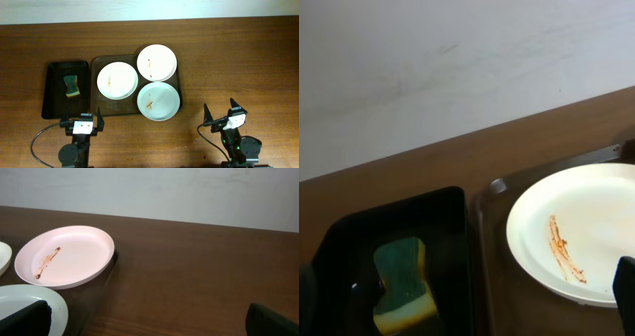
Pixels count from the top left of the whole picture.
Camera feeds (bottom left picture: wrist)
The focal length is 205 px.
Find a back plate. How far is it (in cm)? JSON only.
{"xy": [65, 256], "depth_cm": 43.0}
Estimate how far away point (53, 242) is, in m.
0.459
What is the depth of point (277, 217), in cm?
56.0
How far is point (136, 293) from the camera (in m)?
0.352
